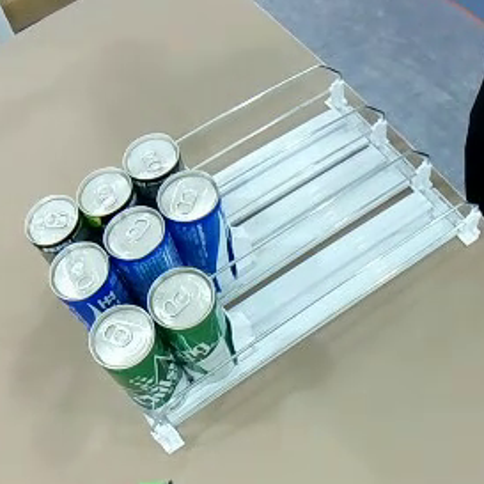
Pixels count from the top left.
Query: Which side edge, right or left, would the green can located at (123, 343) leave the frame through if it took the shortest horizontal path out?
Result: Left.
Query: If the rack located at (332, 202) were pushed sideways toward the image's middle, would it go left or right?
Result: Left.
